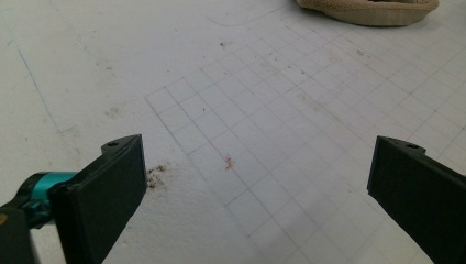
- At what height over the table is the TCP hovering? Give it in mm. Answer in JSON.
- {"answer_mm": 61}
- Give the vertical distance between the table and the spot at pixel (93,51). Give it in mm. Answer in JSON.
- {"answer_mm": 0}
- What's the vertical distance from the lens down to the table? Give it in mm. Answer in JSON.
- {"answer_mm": 159}
